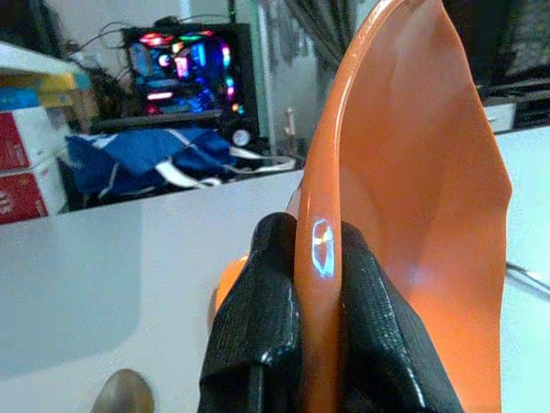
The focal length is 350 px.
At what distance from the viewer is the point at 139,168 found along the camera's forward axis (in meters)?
0.757

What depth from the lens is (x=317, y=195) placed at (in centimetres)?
7.3

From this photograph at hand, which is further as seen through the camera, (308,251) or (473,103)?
(473,103)

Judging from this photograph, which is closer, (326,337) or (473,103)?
(326,337)

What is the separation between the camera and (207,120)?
99.6 cm

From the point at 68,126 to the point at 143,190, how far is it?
315 mm

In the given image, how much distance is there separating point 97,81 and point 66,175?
0.466m

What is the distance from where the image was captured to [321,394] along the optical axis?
6.0 cm

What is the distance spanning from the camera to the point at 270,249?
7.2 centimetres

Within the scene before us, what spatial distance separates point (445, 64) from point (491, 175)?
2.78 inches

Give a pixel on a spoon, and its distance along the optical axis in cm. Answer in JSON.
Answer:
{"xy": [121, 397], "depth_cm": 26.3}

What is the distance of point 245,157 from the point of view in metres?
0.911

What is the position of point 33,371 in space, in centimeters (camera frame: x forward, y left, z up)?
(30.2, 21.6, -14.4)

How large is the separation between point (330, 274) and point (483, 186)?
0.170 metres

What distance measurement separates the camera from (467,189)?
7.77 inches

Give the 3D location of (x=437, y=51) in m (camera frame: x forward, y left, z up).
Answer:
(0.157, -0.072, 0.071)

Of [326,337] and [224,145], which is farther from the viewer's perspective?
[224,145]

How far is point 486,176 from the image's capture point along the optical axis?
0.637 feet
